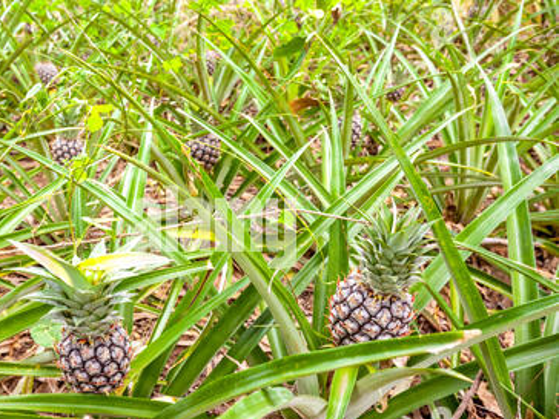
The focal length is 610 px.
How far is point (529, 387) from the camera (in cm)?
98.3
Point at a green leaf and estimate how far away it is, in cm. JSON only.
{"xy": [244, 415], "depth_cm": 74.2}
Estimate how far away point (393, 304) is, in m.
0.918
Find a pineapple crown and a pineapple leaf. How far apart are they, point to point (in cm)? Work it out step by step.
Pineapple crown: pixel (86, 286), depth ≈ 82.2 cm
Pineapple leaf: pixel (56, 266), depth ≈ 79.1 cm
Difference in the image plane ≈ 4.4 cm
Depth difference = 82.2 - 79.1 = 3.1 cm
Distance = sqrt(difference in the image plane^2 + depth difference^2) = sqrt(4.4^2 + 3.1^2) = 5.4 cm
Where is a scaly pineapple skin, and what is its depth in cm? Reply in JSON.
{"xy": [367, 312], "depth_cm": 91.4}
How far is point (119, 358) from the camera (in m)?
0.897
